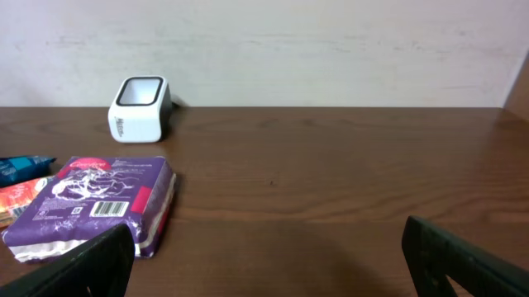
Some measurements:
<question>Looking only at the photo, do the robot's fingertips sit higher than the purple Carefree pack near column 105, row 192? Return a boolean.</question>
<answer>False.</answer>
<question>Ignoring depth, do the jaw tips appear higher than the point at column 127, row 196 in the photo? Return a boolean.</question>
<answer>False.</answer>
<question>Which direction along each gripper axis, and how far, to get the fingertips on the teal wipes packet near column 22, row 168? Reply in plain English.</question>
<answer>In gripper coordinates, the offset from the fingertips to the teal wipes packet near column 22, row 168 is 12.6 inches left, 4.0 inches down and 9.3 inches forward.</answer>
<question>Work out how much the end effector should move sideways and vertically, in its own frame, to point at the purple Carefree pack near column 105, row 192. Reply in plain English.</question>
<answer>The in-plane displacement from the gripper axis to the purple Carefree pack near column 105, row 192 amounts to 6.4 inches left and 3.3 inches down.</answer>
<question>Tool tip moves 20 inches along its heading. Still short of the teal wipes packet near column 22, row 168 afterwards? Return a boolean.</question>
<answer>False</answer>
